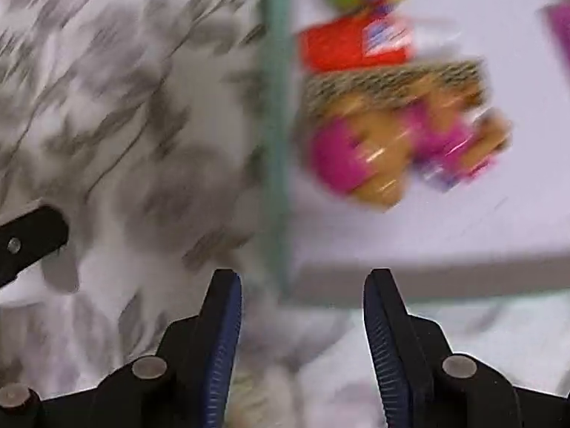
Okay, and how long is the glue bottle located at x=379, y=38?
7.5 cm.
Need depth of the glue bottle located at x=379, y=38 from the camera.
19.9 cm.
